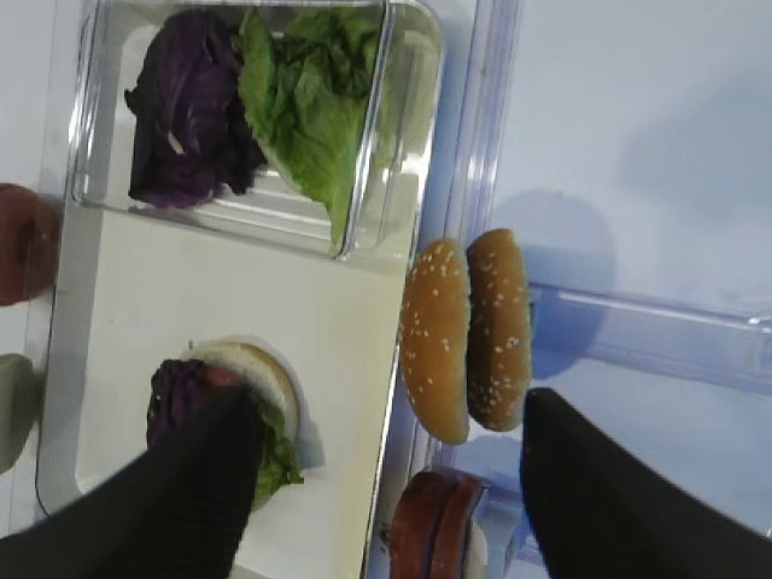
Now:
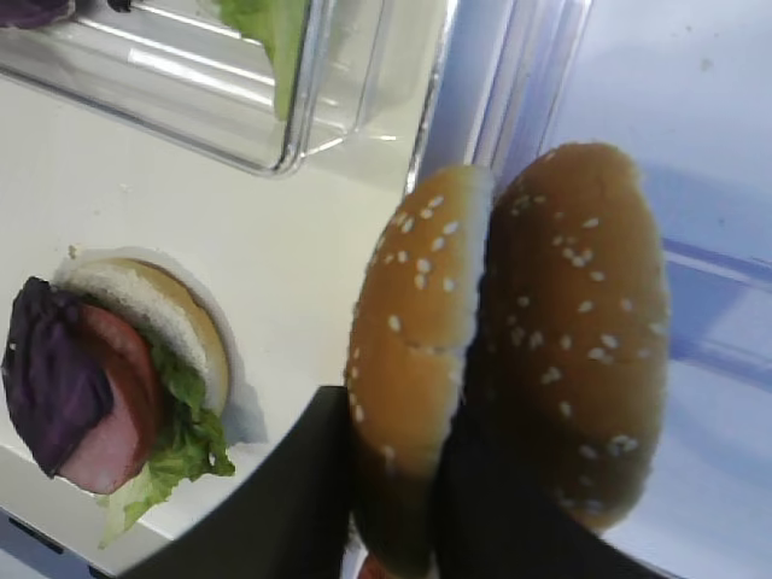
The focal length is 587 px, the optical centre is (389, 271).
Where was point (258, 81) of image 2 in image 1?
[320, 225]
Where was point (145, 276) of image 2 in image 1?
[246, 348]
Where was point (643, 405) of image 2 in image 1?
[518, 322]
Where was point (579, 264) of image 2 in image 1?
[487, 270]
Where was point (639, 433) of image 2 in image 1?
[519, 336]
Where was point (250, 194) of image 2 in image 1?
[314, 290]
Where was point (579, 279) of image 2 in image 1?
[487, 275]
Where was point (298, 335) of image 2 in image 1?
[345, 380]
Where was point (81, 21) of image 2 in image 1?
[215, 201]
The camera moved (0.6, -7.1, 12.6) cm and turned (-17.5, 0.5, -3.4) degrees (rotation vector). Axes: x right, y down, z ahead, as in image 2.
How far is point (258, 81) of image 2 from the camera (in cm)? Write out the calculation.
Match in image 1: (320, 225)
Lens distortion: small
Without the rotation = (320, 225) rotated by (17.5, -0.5, 3.4) degrees = (318, 29)
Shift in x = 318 - 258 = 60 px
Pixels from centre = 318 - 389 = -71 px
Depth = (focal length * move right - pixels from centre * move ahead) / shift = (587 * 0.6 - (-71) * 12.6) / 60 = (352.2 - (-894.6)) / 60 = 1246.8 / 60 = 20.8 cm
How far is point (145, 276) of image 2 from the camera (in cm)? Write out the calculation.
Match in image 1: (246, 348)
Lens distortion: small
Without the rotation = (246, 348) rotated by (17.5, -0.5, 3.4) degrees = (240, 158)
Shift in y = 158 - 276 = -118 px
Pixels from centre = 158 - 271 = -113 px
Depth = (focal length * move down - pixels from centre * move ahead) / shift = (587 * (-7.1) - (-113) * 12.6) / (-118) = (-4167.7 - (-1423.8)) / (-118) = -2743.9 / (-118) = 23.3 cm
